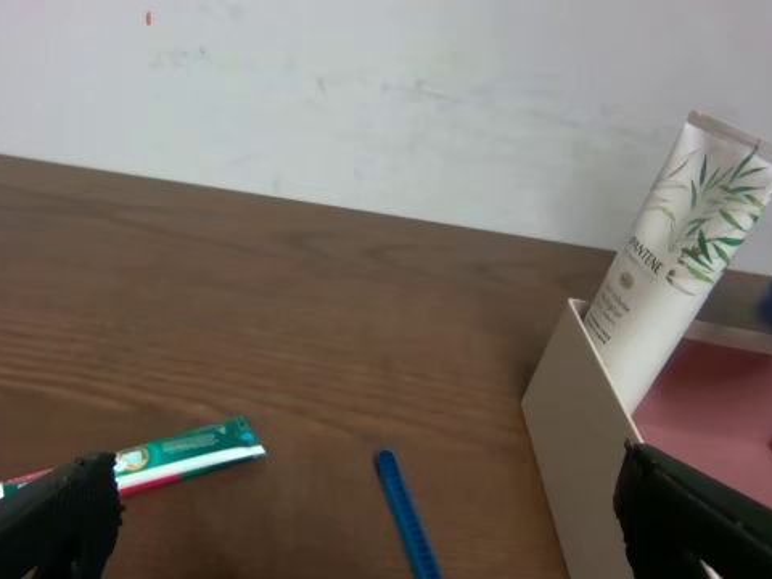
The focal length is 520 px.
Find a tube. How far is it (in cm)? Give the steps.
Pixel: (724, 171)
Opposite edges: (600, 358), (745, 134)
Size in pixels = sqrt((745 - 600)^2 + (358 - 134)^2) = 267 px
Real size: about 12.7 cm
Distance = focal length * real size / size in pixels = 520 * 12.7 / 267 = 24.7 cm
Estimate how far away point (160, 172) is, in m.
0.586
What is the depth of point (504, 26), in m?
0.510
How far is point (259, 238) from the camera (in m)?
0.513
